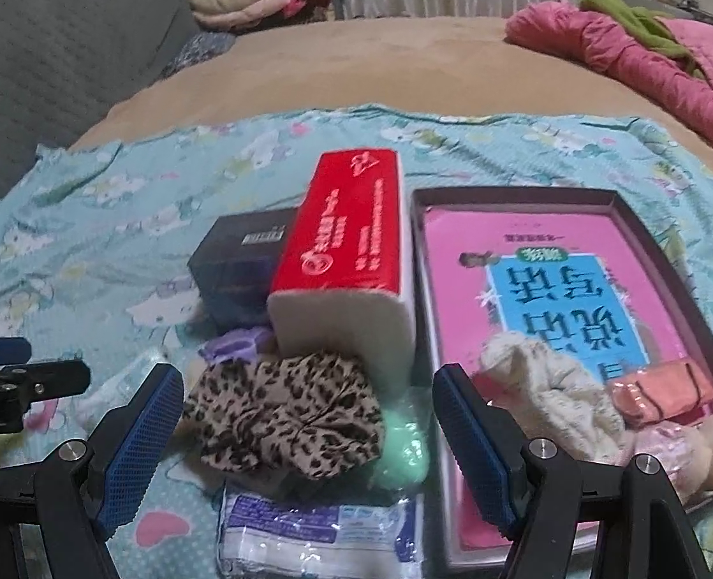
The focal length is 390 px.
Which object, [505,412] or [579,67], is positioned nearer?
[505,412]

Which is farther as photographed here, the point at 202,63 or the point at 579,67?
the point at 202,63

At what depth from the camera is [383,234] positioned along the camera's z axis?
230mm

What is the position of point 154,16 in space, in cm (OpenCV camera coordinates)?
(-74.6, -104.1, 108.9)

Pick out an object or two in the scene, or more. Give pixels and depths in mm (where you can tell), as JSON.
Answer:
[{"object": "orange pouch", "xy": [664, 389]}, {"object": "leopard-print scrunchie", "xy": [287, 413], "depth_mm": 189}, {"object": "blue-printed tissue pack", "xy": [319, 535], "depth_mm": 160}, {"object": "red tissue box", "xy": [351, 235], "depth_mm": 231}, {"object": "dark tray", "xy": [656, 267]}]

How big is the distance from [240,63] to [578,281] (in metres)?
1.108

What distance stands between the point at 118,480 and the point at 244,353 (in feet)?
0.556

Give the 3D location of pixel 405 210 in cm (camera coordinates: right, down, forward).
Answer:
(3.6, -5.6, 27.5)

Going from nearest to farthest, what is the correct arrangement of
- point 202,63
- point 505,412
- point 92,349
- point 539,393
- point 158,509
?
point 505,412 → point 539,393 → point 158,509 → point 92,349 → point 202,63

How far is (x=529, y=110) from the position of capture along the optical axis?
1.888 ft

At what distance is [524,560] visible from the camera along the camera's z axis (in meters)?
0.052

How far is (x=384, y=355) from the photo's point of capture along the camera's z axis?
0.736ft

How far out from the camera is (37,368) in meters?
0.142

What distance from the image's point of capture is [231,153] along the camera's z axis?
534mm

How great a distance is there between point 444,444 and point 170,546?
0.541 feet

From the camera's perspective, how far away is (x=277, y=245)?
0.268 metres

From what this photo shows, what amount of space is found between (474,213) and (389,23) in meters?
1.403

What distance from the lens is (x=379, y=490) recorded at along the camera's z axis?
18.0 centimetres
